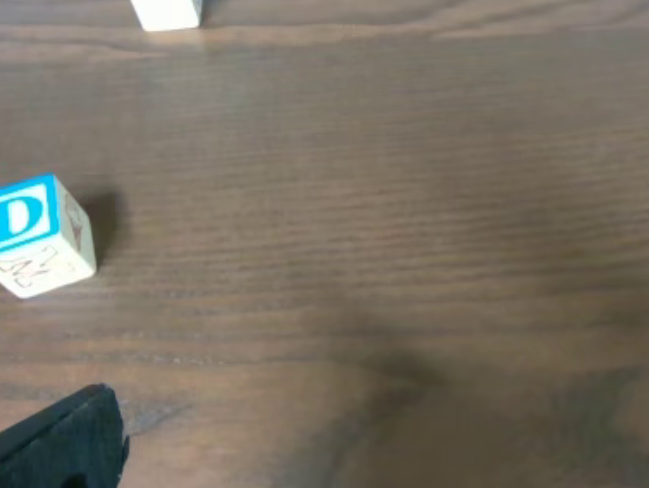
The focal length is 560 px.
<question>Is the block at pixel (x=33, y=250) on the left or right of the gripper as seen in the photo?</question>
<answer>I'm going with left.</answer>
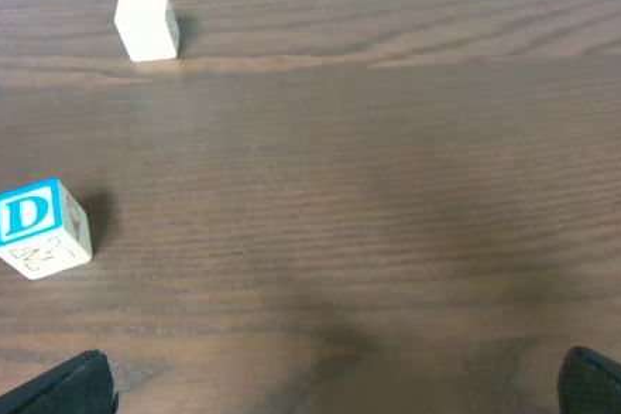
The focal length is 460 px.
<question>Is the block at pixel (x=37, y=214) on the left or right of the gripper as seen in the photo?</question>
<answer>I'm going with left.</answer>
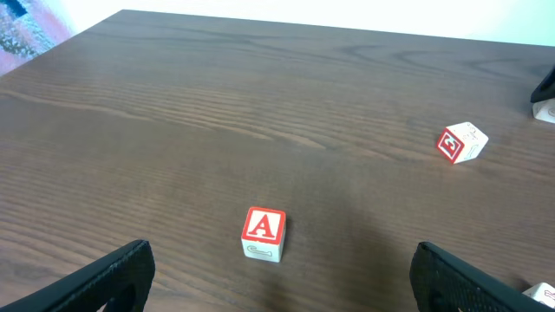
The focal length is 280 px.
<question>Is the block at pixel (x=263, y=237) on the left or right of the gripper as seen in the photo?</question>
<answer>I'm going with left.</answer>
